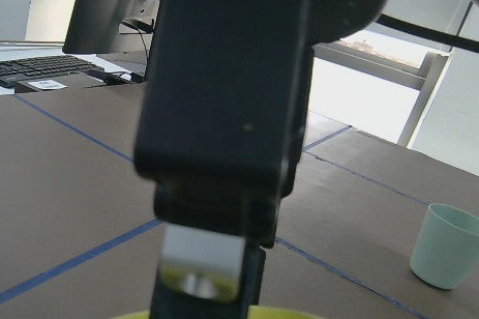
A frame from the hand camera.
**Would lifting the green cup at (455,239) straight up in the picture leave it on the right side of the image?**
yes

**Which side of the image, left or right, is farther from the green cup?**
left

